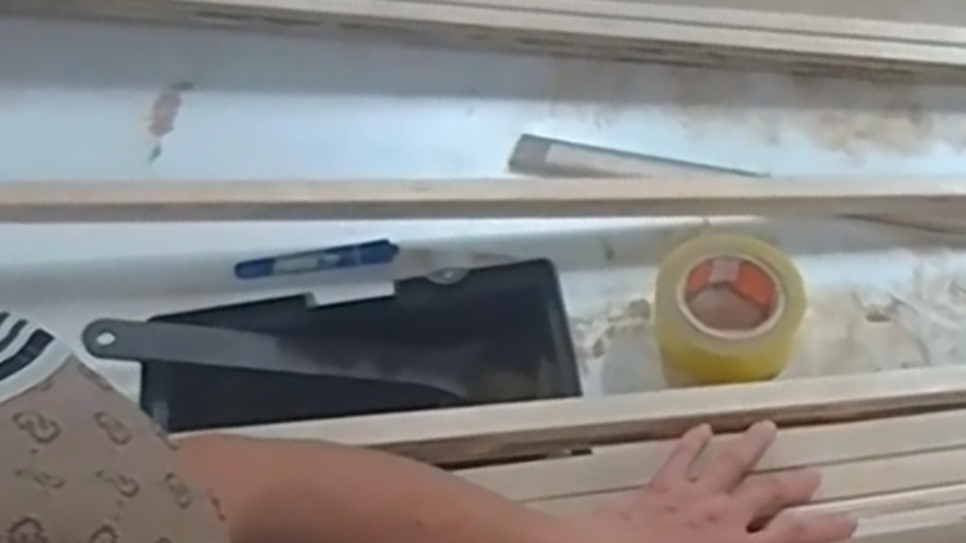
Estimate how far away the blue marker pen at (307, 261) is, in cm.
90.3
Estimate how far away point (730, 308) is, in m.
0.84
